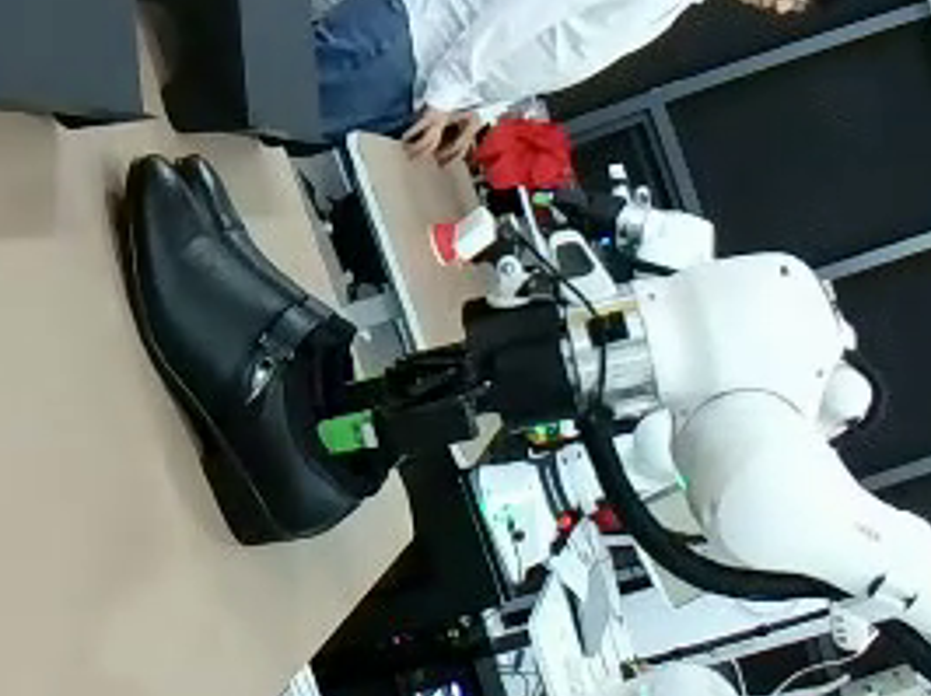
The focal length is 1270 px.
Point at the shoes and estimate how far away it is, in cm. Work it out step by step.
Position in the image: (215, 306)
Opposite edges: (165, 157), (336, 521)
Size in pixels = √((336 − 165)² + (521 − 157)²) = 402 px
Physical size ≈ 26.2 cm
Depth = focal length × physical size / size in pixels = 1270 × 26.2 / 402 = 82.8 cm
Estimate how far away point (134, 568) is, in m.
0.684
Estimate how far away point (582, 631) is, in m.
2.616
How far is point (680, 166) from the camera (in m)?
4.519
